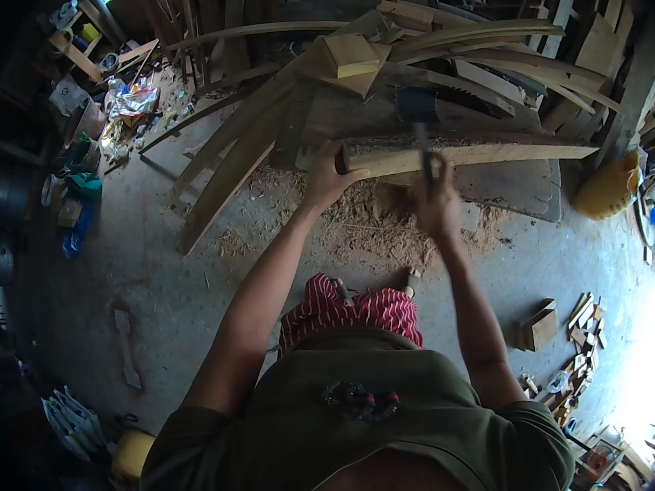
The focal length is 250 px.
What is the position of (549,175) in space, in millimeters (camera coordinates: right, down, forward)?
(607, -197, 472)

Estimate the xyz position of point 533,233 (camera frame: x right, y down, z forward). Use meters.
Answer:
(1.366, -0.084, 1.268)

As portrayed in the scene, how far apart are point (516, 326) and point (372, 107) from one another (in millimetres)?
1544

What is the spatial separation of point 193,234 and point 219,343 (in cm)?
110.0

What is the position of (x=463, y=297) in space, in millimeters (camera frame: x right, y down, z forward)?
(204, 78, 334)

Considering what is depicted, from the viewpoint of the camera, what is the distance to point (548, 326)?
103.0 centimetres

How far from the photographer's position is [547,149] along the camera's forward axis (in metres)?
0.391

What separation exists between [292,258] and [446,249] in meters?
0.231

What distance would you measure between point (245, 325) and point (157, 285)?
1.479m

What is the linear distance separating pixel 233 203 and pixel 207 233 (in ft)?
0.760

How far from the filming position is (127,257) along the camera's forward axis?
1.360 metres

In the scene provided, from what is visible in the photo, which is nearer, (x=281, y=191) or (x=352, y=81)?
(x=352, y=81)

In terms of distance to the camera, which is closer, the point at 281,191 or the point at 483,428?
the point at 483,428

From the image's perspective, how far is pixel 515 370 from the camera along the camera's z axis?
4.001 feet

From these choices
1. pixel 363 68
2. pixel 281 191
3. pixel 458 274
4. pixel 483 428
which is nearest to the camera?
pixel 483 428

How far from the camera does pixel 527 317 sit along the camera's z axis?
1.208 m

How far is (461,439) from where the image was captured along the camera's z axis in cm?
13.0

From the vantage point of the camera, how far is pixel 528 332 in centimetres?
111.3

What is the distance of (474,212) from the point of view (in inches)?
47.11

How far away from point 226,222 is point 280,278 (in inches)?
45.18

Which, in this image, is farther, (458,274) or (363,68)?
(363,68)

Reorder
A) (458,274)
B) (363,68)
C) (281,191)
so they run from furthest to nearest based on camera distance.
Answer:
(281,191), (363,68), (458,274)

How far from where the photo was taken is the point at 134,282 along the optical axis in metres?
1.352
